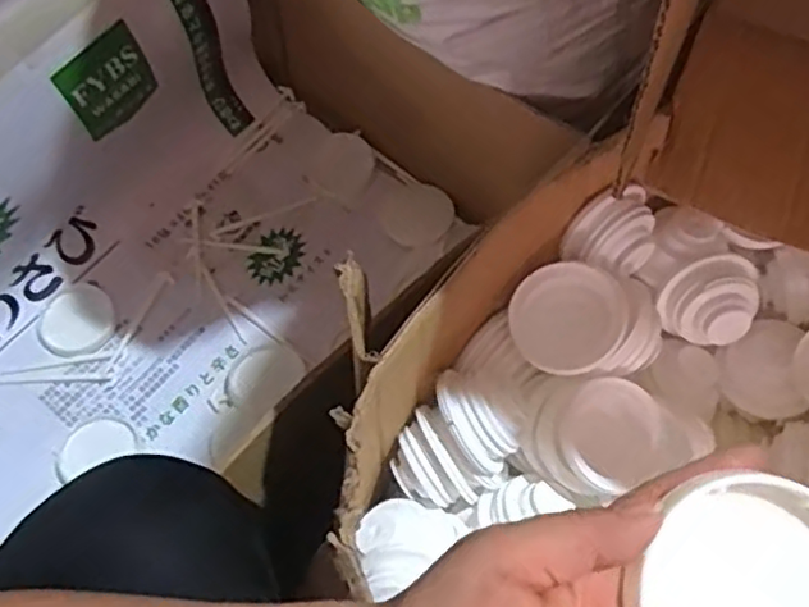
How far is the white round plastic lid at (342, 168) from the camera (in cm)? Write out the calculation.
Edges: (357, 134), (326, 195)
Physical size ≈ 7.8 cm
Size in pixels = √((357 − 326)² + (195 − 134)²) = 68 px
Focal length ≈ 780 px
Distance = focal length × physical size ÷ size in pixels = 780 × 7.8 ÷ 68 = 89.5 cm
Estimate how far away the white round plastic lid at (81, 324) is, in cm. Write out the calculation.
Edges: (38, 322), (116, 323)
Physical size ≈ 8.4 cm
Size in pixels = √((116 − 38)² + (323 − 322)²) = 78 px
Distance = focal length × physical size ÷ size in pixels = 780 × 8.4 ÷ 78 = 84.0 cm
